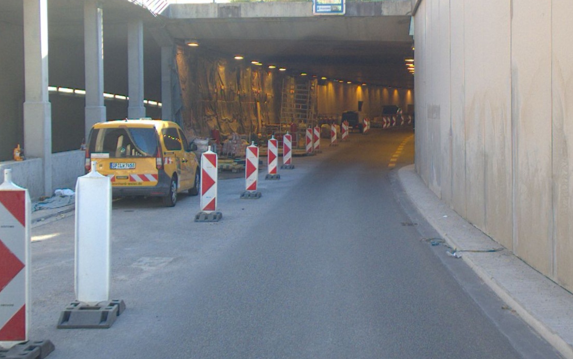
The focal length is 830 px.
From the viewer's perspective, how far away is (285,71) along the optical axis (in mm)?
56405

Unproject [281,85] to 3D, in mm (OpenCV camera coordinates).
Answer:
(-370, -6023, 56040)

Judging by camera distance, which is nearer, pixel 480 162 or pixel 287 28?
pixel 480 162

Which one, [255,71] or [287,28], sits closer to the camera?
[287,28]

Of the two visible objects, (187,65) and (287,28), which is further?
(187,65)

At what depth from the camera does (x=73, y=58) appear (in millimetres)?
34175

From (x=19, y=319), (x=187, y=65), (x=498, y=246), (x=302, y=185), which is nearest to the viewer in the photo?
(x=19, y=319)

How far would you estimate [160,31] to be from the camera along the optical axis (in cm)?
2955

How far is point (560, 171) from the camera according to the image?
8353 millimetres

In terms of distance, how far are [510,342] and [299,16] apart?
75.2 ft

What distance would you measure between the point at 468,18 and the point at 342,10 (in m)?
14.2

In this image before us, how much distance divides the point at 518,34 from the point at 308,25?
19.6 metres

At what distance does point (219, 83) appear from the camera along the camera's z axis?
127ft

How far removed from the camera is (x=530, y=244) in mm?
9820

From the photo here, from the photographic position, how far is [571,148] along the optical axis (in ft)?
26.0

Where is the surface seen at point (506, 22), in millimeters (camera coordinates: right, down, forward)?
(2890, -1976, 10812)

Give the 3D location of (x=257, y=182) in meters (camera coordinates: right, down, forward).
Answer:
(-0.82, 0.08, 24.35)

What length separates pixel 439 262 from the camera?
34.7 ft

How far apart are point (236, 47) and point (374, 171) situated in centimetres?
986

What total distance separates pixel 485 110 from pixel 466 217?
9.26ft

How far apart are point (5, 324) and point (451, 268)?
235 inches

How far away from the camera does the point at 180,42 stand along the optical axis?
102ft

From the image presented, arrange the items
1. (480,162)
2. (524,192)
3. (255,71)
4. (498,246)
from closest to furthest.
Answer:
(524,192) < (498,246) < (480,162) < (255,71)
